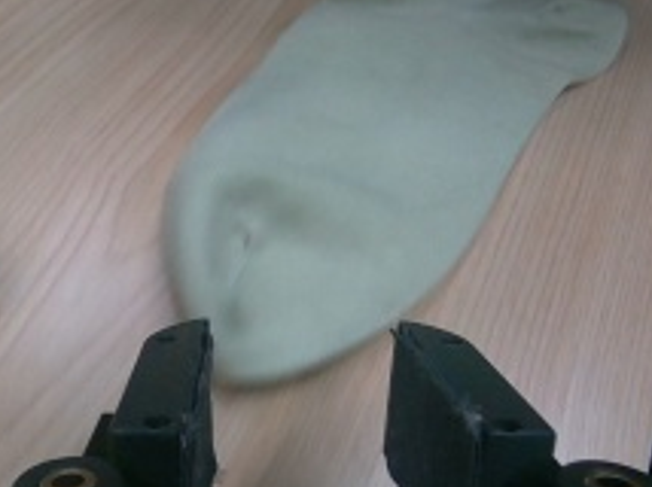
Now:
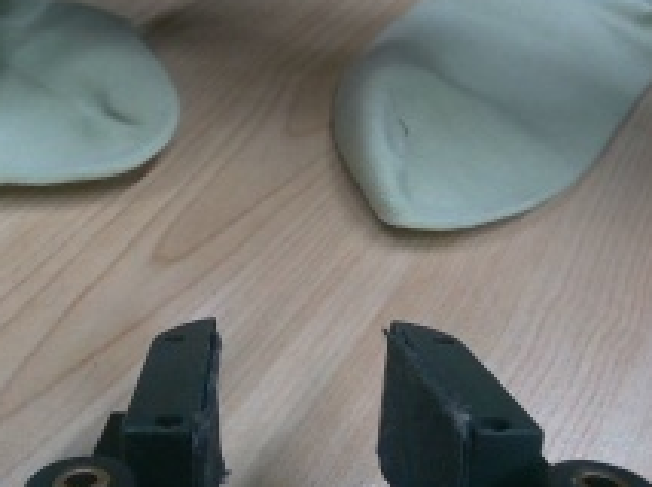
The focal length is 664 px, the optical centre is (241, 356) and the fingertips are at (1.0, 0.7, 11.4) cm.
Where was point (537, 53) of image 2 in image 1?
[408, 100]
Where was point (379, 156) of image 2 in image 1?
[208, 289]
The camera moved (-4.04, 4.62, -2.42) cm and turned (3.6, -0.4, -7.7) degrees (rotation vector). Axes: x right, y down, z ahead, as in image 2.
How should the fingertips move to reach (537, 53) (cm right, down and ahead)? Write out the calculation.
Match in image 1: (408, 100)
Lens distortion: small
Corrected for the turn = (408, 100) rotated by (-3.6, 0.4, 7.7) degrees = (439, 171)
Disparity in y = 171 − 53 = 118 px
Pixels from centre = 171 − 356 = -185 px
Depth = (focal length × move down − pixels from centre × move ahead) / disparity = (664 × 4.62 − (-185) × (-2.42)) / 118 = (3067.68 − 447.7) / 118 = 2619.98 / 118 = 22.2 cm
Right of the camera ≈ 10.0 cm
Down from the camera ≈ -10.3 cm
From the fingertips = (right, down, depth) − fingertips = (10.0, -10.3, 22.2) − (1.0, 0.7, 11.4) = (9.0, -11.0, 10.8) cm
If I closed now, would that point be between the fingertips? no
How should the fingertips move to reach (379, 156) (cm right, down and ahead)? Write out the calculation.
Match in image 1: (208, 289)
Lens distortion: small
Corrected for the turn = (208, 289) rotated by (-3.6, 0.4, 7.7) degrees = (219, 327)
Disparity in y = 327 − 156 = 171 px
Pixels from centre = 327 − 356 = -29 px
Depth = (focal length × move down − pixels from centre × move ahead) / disparity = (664 × 4.62 − (-29) × (-2.42)) / 171 = (3067.68 − 70.18) / 171 = 2997.5 / 171 = 17.5 cm
Right of the camera = (x − centre x) × depth / focal length = (379 − 241) × 17.5 / 664 = 3.6 cm
Down from the camera = (y − centre y) × depth / focal length = (156 − 356) × 17.5 / 664 = -5.3 cm
From the fingertips = (right, down, depth) − fingertips = (3.6, -5.3, 17.5) − (1.0, 0.7, 11.4) = (2.6, -6.0, 6.1) cm
If I closed now, would that point be between the fingertips? no
